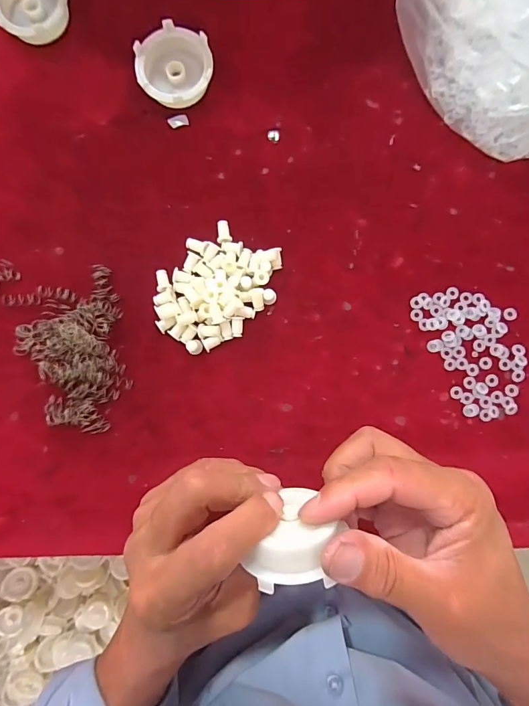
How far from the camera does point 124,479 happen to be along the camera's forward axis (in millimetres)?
284

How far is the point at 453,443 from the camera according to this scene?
28.4cm

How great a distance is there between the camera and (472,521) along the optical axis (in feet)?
0.580

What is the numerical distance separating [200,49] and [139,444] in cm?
30.7

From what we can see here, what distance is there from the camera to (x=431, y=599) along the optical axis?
6.27 inches

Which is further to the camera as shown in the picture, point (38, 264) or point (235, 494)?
point (38, 264)

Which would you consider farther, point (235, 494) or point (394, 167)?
point (394, 167)

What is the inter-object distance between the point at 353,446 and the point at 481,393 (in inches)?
5.45

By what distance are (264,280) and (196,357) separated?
78mm

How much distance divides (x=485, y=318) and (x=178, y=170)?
0.877 feet

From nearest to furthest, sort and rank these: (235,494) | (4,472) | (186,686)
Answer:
1. (235,494)
2. (4,472)
3. (186,686)

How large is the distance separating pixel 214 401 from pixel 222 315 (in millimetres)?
66

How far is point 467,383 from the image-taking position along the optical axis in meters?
0.287

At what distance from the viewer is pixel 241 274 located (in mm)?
283

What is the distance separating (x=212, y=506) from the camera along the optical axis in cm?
18.3

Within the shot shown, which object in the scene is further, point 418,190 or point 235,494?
point 418,190

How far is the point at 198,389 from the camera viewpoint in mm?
287

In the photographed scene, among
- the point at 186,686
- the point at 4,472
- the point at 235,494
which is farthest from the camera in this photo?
the point at 186,686

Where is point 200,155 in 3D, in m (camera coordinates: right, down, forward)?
(-0.051, -0.158, 0.299)

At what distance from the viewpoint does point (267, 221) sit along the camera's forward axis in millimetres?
294

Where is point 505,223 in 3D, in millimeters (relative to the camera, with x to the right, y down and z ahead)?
(189, -102, 293)

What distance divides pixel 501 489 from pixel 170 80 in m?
0.408

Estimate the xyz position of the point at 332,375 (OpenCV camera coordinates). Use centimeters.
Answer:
(5.3, 1.8, 28.8)
